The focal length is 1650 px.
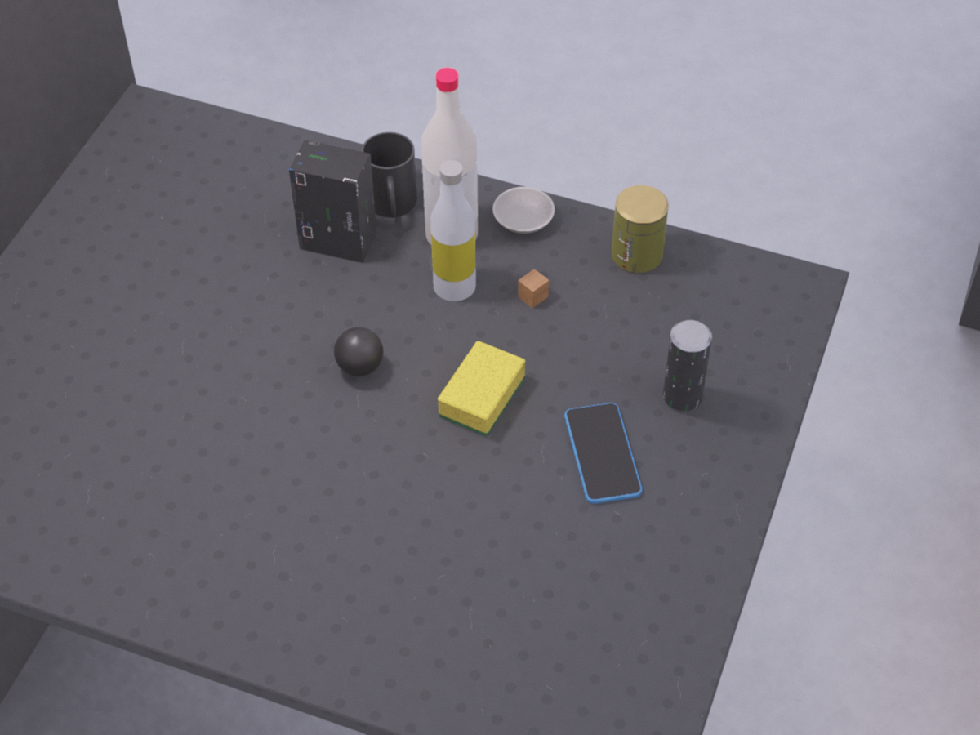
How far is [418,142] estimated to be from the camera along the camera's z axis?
362.9cm

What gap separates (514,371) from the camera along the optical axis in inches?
86.39

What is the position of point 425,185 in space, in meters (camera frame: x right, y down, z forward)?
(-0.090, -0.254, 2.308)

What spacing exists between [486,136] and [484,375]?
5.049ft

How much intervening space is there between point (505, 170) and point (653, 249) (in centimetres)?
129.4

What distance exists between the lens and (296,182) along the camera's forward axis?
2.279 m

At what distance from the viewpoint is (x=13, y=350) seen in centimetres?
227.1

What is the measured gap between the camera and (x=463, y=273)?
7.498 feet

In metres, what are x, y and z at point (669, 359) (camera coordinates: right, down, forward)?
(0.233, -0.010, 2.141)

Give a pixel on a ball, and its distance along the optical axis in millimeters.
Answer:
(358, 351), 2192 millimeters

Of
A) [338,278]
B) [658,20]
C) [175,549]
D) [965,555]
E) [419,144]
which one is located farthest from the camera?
[658,20]

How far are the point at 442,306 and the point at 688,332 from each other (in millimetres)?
383

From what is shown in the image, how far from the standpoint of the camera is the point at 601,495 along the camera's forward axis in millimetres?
2108

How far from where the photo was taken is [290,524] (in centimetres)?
209.1

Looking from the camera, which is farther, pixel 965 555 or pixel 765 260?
pixel 965 555

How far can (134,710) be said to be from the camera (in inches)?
109.08

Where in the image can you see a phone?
(603, 453)

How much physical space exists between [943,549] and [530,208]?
3.547ft

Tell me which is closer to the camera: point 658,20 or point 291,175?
point 291,175
